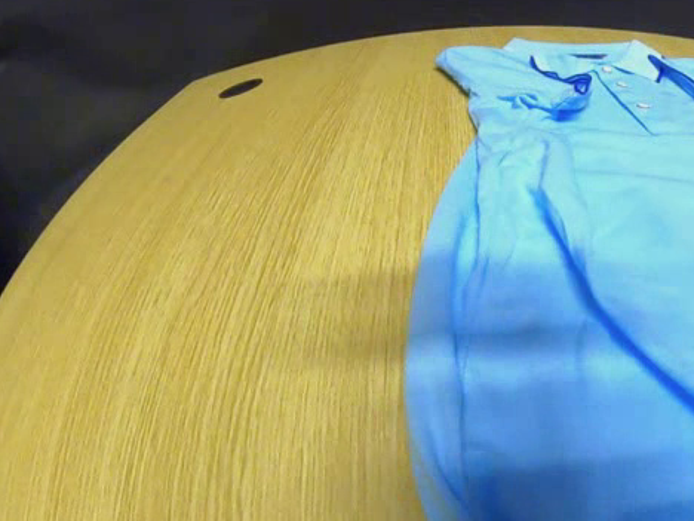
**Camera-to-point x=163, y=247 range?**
319 millimetres.

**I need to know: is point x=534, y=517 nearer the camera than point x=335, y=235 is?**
Yes.

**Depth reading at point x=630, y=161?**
258 millimetres.

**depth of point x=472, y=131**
332 millimetres.

